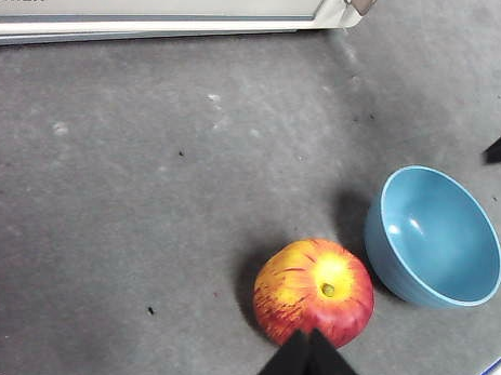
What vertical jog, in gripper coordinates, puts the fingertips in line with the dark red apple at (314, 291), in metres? Down 0.07 metres
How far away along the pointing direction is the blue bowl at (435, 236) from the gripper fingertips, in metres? 0.31 metres
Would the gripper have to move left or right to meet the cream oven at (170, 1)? Left
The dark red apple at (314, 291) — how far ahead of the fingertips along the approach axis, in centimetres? 16 centimetres
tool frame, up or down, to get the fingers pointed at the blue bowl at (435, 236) Down
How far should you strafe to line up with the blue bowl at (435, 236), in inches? Right 5 inches
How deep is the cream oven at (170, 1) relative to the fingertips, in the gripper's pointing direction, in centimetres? 29 centimetres
